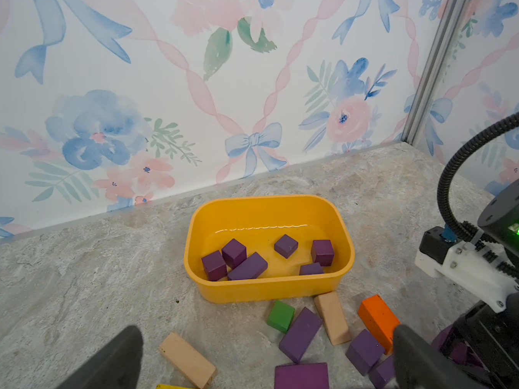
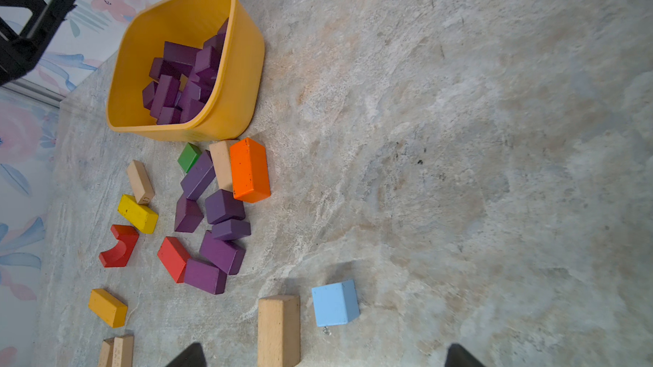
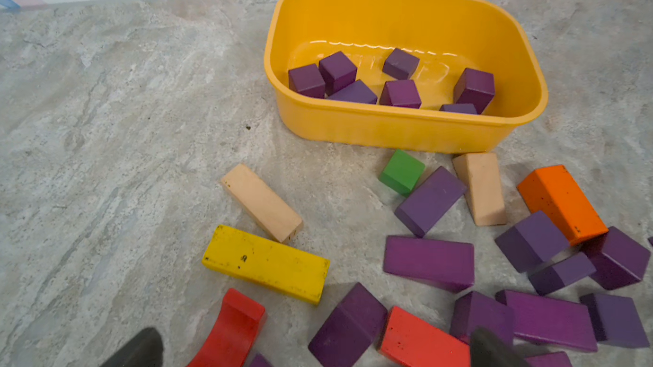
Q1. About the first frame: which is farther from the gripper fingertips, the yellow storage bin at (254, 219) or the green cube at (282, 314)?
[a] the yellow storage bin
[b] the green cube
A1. [a]

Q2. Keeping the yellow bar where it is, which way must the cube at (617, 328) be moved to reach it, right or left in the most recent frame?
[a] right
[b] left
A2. [b]

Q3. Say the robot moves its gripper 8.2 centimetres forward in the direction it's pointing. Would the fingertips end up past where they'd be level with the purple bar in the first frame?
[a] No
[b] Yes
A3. [a]

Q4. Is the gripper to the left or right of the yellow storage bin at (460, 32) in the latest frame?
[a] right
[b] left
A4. [b]

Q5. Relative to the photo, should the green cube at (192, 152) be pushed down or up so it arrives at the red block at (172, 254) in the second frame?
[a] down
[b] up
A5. [a]

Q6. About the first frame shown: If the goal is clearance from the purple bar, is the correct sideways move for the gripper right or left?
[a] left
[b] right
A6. [a]

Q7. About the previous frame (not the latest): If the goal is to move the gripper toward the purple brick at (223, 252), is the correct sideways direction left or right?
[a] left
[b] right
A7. [a]

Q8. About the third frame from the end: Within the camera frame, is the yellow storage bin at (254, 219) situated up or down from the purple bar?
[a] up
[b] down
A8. [a]

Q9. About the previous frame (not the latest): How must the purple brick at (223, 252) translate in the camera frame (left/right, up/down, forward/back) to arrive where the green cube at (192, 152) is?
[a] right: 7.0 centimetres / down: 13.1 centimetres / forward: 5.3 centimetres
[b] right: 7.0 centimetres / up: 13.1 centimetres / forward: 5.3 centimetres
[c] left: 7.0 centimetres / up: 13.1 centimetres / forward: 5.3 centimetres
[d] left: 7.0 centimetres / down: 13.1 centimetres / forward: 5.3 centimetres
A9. [c]

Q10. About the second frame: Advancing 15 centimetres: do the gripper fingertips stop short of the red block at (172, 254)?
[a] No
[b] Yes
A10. [b]

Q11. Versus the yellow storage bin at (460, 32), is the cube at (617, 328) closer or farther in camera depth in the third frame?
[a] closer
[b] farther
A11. [a]

